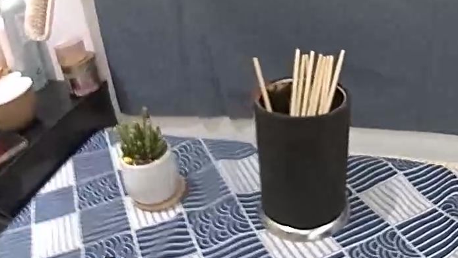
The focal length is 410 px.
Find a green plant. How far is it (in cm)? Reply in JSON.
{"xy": [144, 143], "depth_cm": 50.3}
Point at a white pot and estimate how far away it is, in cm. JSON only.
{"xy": [156, 182], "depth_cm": 50.8}
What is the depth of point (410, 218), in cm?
49.9
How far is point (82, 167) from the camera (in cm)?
62.0
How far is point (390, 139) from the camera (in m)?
0.666
